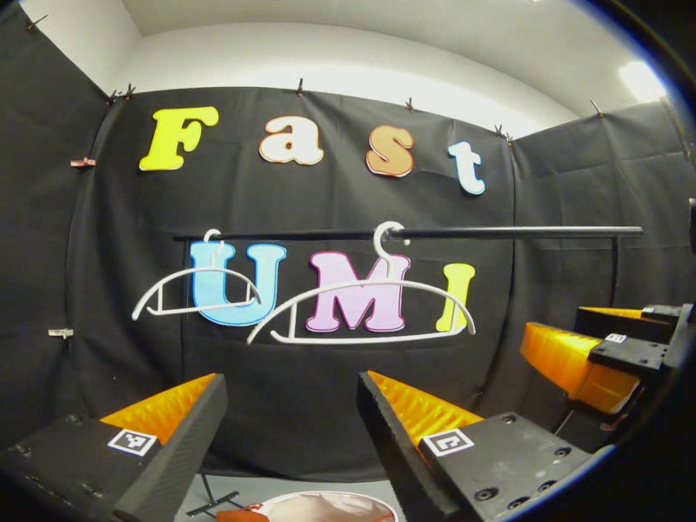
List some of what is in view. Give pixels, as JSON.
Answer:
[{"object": "laundry hamper", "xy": [345, 507]}, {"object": "dark rail", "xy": [502, 232]}]

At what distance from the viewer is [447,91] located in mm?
1137

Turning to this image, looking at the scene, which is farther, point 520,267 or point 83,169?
point 520,267

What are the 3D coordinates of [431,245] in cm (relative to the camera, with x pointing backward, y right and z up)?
(-100.5, 31.2, 6.0)

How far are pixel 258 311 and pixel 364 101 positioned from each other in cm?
101.3

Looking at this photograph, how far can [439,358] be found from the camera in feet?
3.35

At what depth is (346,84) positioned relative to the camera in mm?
1018

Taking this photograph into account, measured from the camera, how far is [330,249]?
3.013ft

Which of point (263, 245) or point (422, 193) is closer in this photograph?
point (263, 245)

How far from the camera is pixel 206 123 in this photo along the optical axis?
82.0 cm

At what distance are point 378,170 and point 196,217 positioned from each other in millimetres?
685

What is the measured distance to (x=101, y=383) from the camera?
65.1cm

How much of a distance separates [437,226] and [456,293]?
0.988 feet

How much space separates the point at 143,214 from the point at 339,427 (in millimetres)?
1157

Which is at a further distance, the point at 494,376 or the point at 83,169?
the point at 494,376

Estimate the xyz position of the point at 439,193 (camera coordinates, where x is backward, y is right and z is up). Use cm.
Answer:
(-104.8, 37.8, 29.6)

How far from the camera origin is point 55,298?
1.787 ft

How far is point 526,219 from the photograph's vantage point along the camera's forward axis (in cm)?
109.8
